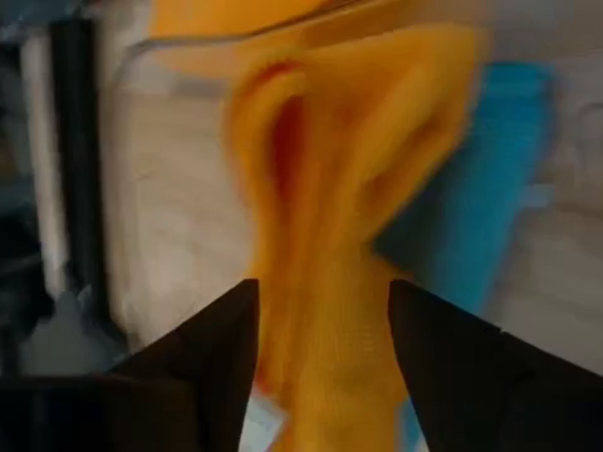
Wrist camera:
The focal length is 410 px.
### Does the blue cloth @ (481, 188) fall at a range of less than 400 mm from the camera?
Yes.

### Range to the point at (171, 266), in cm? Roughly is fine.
Around 34 cm.

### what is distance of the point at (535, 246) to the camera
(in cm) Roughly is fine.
Around 16 cm.

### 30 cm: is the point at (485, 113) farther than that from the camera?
No.

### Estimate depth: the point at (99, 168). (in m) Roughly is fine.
Around 0.39 m.

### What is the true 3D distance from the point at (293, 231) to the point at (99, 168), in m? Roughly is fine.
Around 0.35 m.

